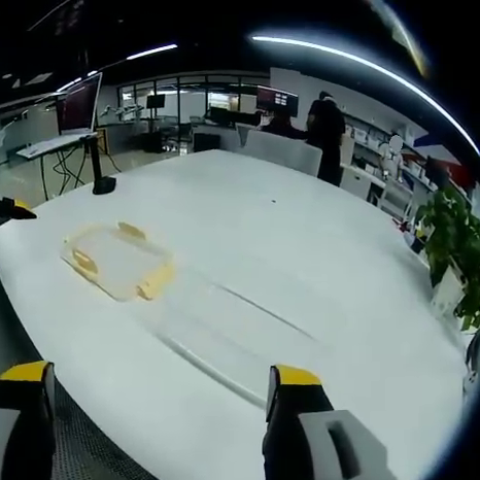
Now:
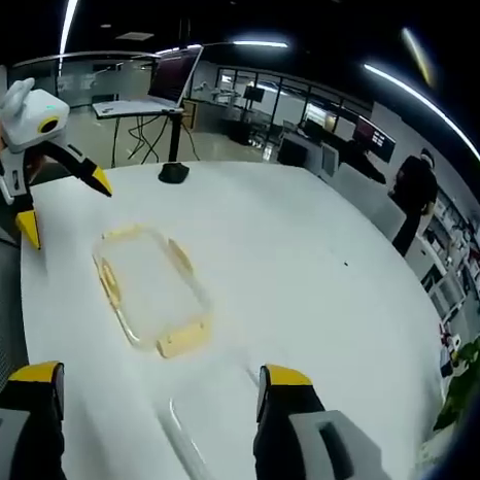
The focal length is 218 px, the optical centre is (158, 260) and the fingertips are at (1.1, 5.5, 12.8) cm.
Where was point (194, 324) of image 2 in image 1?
[160, 266]
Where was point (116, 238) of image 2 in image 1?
[76, 239]
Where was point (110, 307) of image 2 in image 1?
[90, 283]
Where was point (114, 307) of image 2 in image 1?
[94, 282]
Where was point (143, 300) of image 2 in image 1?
[114, 269]
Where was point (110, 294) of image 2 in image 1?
[87, 273]
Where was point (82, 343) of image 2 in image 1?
[77, 315]
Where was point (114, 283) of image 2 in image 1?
[89, 261]
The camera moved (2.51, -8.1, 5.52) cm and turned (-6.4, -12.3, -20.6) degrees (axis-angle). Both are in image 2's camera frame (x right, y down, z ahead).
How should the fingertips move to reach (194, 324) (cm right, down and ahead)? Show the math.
Same point in image 1: (160, 266)
Lens distortion: small
Without the rotation = (160, 266) rotated by (6.4, 12.3, 20.6) degrees = (209, 251)
Shift in y = 251 - 324 = -73 px
Pixels from centre = 251 - 260 = -9 px
Depth = (focal length * move down - pixels from centre * move ahead) / shift = (218 * (-8.1) - (-9) * 5.52) / (-73) = (-1765.8 - (-49.68)) / (-73) = -1716.12 / (-73) = 23.5 cm
Right of the camera: about 4.0 cm
Down from the camera: about 7.3 cm
Offset = (right, down, depth) - fingertips = (4.0, 7.3, 23.5) - (1.1, 5.5, 12.8) = (2.9, 1.8, 10.7) cm
Between the fingers? no
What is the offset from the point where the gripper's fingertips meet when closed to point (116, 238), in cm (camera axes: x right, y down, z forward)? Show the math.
Same point in image 1: (76, 239)
Lens distortion: too large to triangulate
Estimated depth: about 33.1 cm
Right of the camera = (x - centre x) * depth / focal length = (116 - 158) * 33.1 / 218 = -6.4 cm
Down from the camera = (y - centre y) * depth / focal length = (238 - 260) * 33.1 / 218 = -3.3 cm
Offset = (right, down, depth) - fingertips = (-6.4, -3.3, 33.1) - (1.1, 5.5, 12.8) = (-7.5, -8.8, 20.3) cm
Between the fingers? no
